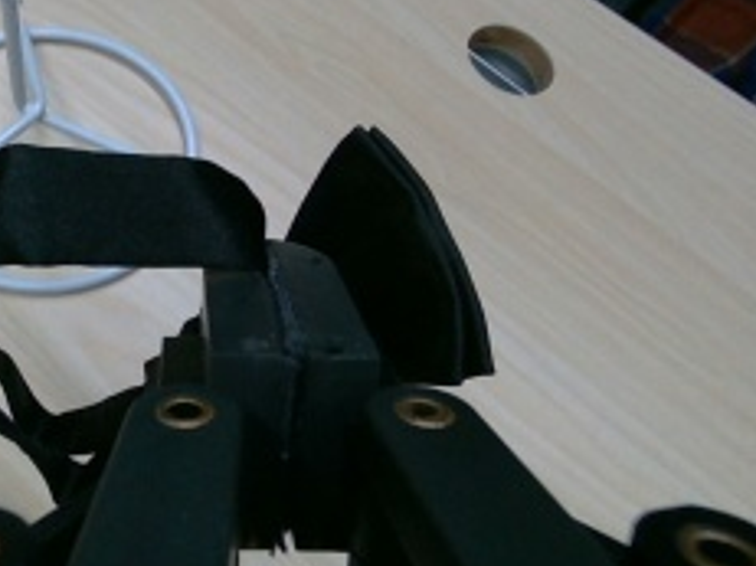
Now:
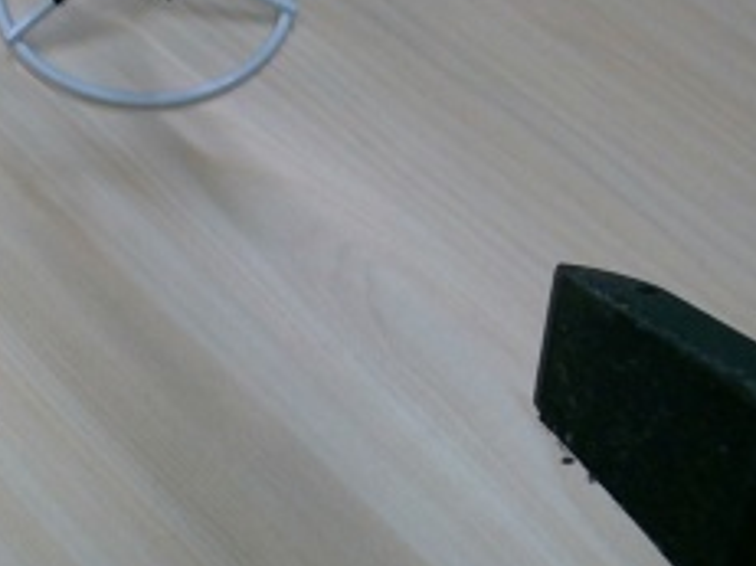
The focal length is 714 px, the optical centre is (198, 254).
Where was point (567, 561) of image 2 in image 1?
out of view
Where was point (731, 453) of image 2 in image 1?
on the gripper
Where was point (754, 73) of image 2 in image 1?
[632, 236]
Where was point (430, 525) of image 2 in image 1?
out of view
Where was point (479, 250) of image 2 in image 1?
hidden
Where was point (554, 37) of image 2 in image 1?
[451, 203]
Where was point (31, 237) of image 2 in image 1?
out of view
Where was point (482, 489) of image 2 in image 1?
out of view
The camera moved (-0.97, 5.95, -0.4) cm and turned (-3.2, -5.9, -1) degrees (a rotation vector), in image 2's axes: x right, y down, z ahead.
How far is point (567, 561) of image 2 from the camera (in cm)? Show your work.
Same point in image 1: out of view, so can't triangulate
Depth ≈ 23.7 cm
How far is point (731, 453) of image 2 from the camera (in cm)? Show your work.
Same point in image 1: it moves with the camera, so can't triangulate
Depth ≈ 6.7 cm
